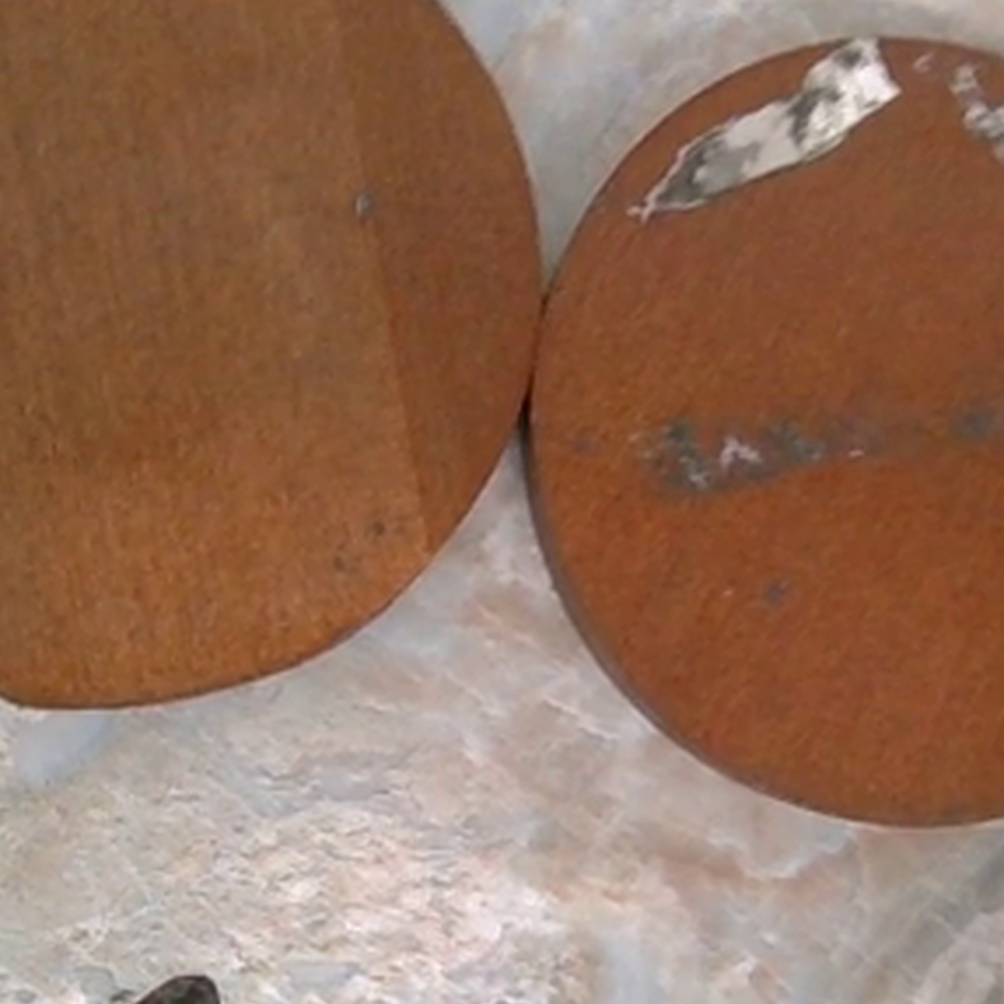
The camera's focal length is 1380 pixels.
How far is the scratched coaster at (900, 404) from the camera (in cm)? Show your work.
Real size: about 10.8 cm
Edge pixels: (899, 43), (899, 823)
Size in pixels = 823 - 43 = 780 px
Depth = focal length * real size / size in pixels = 1380 * 10.8 / 780 = 19.1 cm
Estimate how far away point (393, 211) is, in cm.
17.5
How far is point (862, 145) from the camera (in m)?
0.189
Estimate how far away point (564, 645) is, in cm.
18.8
